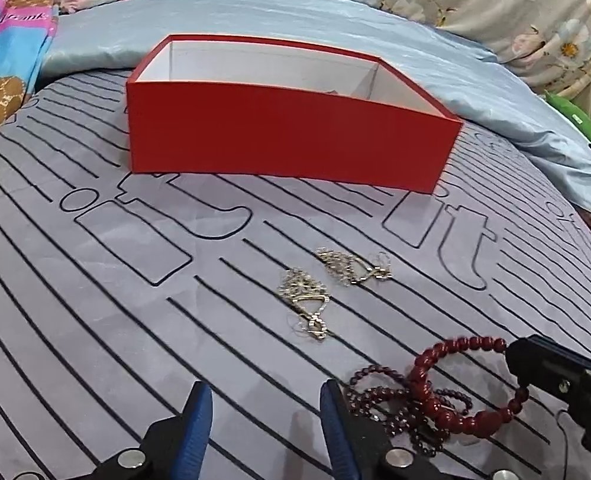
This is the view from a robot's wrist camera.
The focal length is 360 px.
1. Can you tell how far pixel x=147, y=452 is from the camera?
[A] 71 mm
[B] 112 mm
[A] 71 mm
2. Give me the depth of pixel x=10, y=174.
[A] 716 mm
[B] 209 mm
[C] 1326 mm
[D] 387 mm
[B] 209 mm
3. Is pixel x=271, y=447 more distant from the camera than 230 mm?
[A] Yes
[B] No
[B] No
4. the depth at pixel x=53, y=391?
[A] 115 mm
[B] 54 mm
[A] 115 mm
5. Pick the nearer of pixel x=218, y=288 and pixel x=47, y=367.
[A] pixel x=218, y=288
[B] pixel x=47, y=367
[B] pixel x=47, y=367
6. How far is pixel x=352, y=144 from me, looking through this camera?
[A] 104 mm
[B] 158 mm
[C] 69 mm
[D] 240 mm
[D] 240 mm
